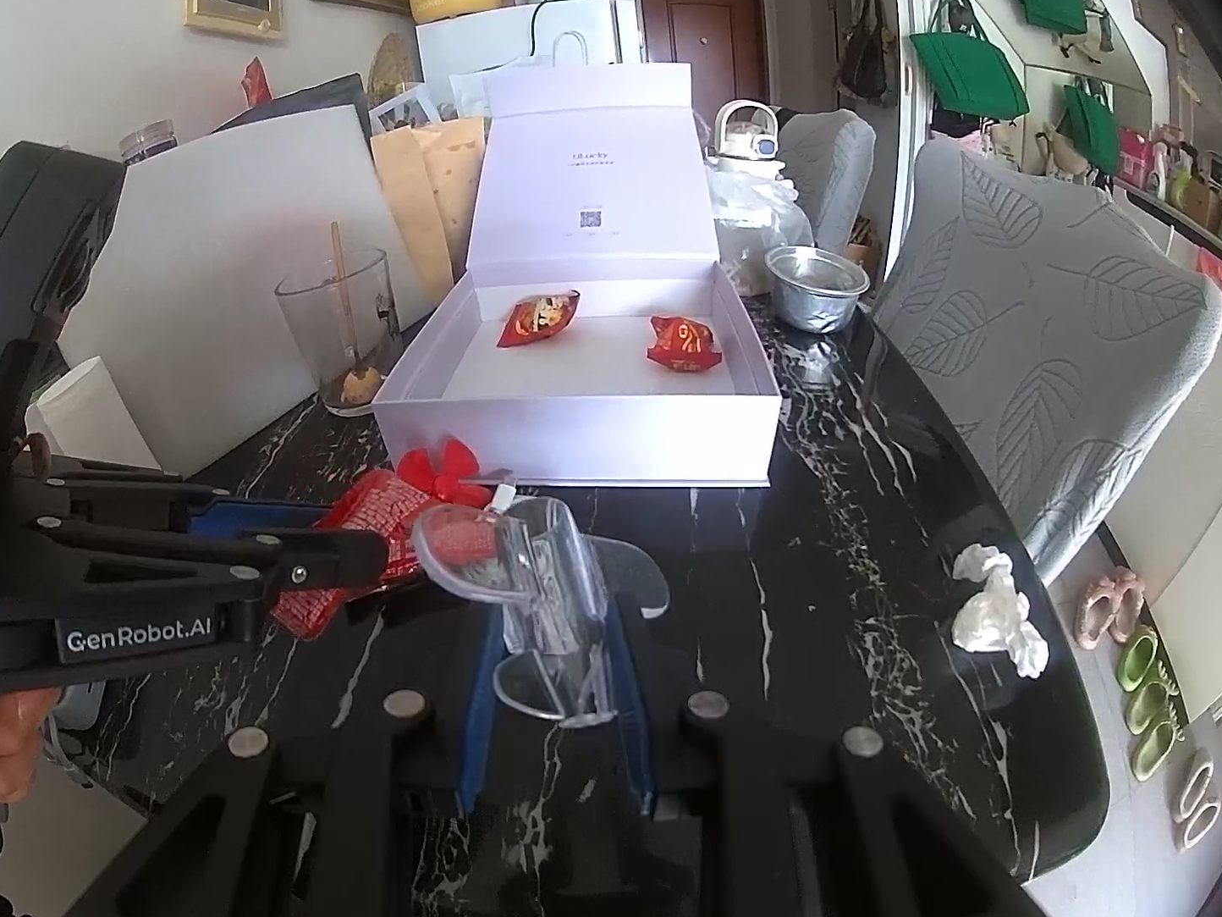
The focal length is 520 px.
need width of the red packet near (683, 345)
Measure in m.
0.044 metres.
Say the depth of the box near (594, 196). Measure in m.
0.432 metres.
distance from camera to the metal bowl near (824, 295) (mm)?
367 millimetres.
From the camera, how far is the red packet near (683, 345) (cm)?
35.4 centimetres.
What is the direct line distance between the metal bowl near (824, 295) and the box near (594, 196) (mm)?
223 millimetres.
